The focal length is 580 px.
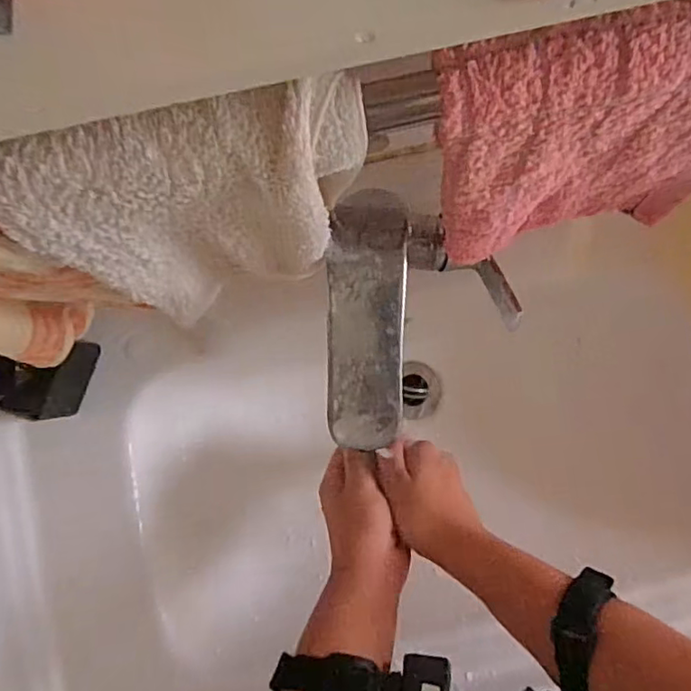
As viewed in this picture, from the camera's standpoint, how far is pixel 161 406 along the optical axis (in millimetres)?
563

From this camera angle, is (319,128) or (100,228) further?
(100,228)

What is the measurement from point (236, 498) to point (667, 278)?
0.451 m

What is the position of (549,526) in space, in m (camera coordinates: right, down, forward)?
(0.202, 0.178, 0.553)

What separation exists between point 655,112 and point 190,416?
0.469 m

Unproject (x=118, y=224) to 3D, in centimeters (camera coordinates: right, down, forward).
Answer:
(-8.6, -4.7, 23.6)

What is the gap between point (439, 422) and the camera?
2.050ft

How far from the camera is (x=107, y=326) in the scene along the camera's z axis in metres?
0.544

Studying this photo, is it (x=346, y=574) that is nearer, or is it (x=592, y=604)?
(x=592, y=604)

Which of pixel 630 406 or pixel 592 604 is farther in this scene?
pixel 630 406

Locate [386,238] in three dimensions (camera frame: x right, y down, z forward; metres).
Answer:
(0.022, -0.054, 0.295)

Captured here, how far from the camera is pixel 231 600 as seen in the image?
54.5cm

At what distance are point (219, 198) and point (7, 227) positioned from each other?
74 mm

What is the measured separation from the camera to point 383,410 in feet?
0.981

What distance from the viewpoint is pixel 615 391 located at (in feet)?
1.753

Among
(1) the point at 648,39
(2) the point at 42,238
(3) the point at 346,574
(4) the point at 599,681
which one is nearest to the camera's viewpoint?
(1) the point at 648,39

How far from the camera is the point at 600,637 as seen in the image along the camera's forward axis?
13.23 inches

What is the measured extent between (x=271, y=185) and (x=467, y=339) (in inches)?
16.91

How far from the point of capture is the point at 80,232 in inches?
9.30

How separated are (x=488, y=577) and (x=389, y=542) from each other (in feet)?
0.253

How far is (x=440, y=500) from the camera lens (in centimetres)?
44.6

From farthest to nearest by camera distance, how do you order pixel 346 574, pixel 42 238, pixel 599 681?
pixel 346 574 → pixel 599 681 → pixel 42 238

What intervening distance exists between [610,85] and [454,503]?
32.5 centimetres
